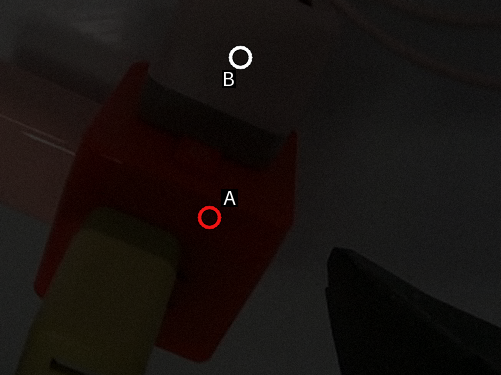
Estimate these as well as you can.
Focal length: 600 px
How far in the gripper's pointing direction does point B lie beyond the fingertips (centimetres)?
4
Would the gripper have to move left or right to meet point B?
right
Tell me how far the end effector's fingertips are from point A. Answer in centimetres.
2
